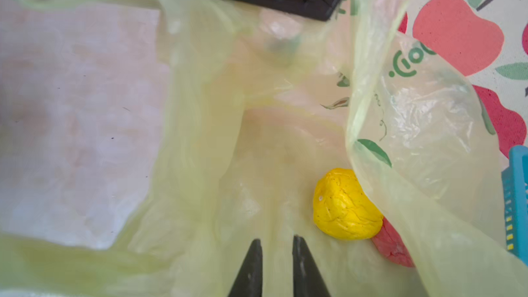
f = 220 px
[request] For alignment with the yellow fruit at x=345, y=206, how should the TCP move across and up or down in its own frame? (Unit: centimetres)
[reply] Right 6.8 cm and down 7.2 cm.
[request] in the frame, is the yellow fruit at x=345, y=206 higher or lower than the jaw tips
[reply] Higher.
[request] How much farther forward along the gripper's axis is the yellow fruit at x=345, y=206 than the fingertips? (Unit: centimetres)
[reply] 9.8 cm.
